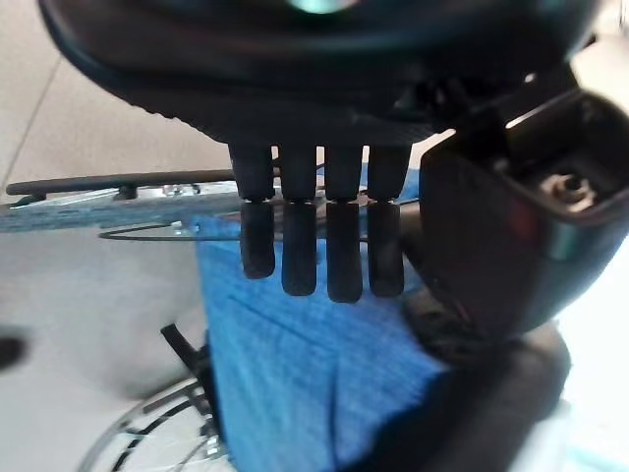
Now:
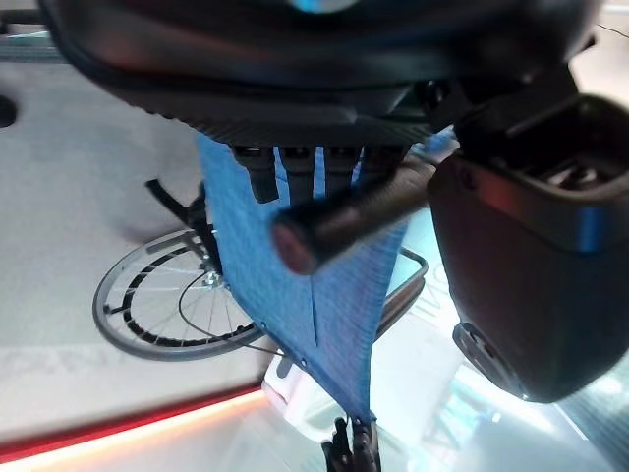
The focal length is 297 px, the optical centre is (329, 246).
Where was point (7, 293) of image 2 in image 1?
[85, 443]
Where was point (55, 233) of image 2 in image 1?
[125, 371]
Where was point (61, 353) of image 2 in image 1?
out of view
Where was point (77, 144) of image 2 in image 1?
[139, 283]
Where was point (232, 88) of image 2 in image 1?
on the gripper
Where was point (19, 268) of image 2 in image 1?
[94, 415]
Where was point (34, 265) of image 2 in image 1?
[108, 409]
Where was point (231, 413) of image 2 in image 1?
out of view
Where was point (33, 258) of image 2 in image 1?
[107, 401]
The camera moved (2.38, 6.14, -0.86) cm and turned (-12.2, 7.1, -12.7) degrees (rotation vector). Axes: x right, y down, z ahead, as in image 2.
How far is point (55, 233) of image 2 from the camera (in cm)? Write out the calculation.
In image 1: (125, 371)
Lens distortion: small
Without the rotation = (125, 371) rotated by (12.2, -7.1, 12.7) degrees = (61, 258)
Disparity in y = 258 - 233 = 25 px
Pixels from centre = 258 - 246 = 12 px
Depth = (focal length * move down - pixels from centre * move ahead) / disparity = (297 * 6.14 - 12 * (-0.86)) / 25 = (1823.58 - (-10.32)) / 25 = 1833.9 / 25 = 73.4 cm
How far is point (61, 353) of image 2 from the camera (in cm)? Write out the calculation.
In image 1: out of view, so can't triangulate
Estimated depth: about 84.5 cm
